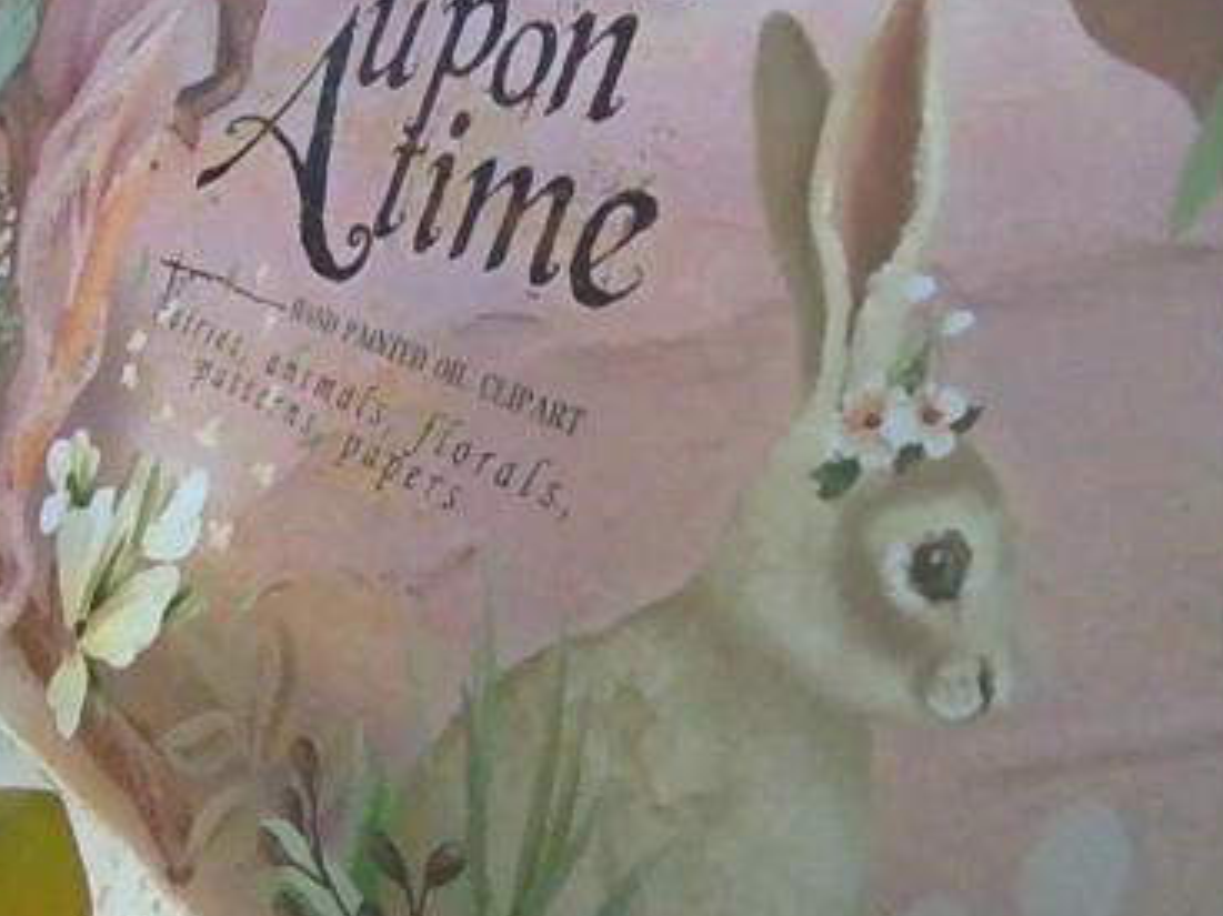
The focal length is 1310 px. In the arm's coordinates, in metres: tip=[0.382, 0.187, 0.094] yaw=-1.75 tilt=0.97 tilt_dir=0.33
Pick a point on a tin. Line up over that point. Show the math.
Tin: at (721, 224)
Going straight down, the gripper lands at: (707, 854)
Error right in the image ≈ 0.006 m
Error up in the image ≈ 0.046 m
Image right, in the arm's axes = (cos(yaw), sin(yaw)) = (cos(-1.75), sin(-1.75)) = (-0.178, -0.984)
Image up, in the arm's axes = (-sin(yaw), cos(yaw)) = (0.984, -0.178)
Move = error right * image right + error up * image up = 0.006 * (-0.178, -0.984) + 0.046 * (0.984, -0.178) = (0.044, -0.014) m
Target = tip + move = (0.382, 0.187) + (0.044, -0.014) = (0.426, 0.173) m
Distance to move = sqrt(0.044^2 + (-0.014)^2) = 0.046 m
Lined up before the move (within 0.02 m)? 0.046 >= 0.02, so no
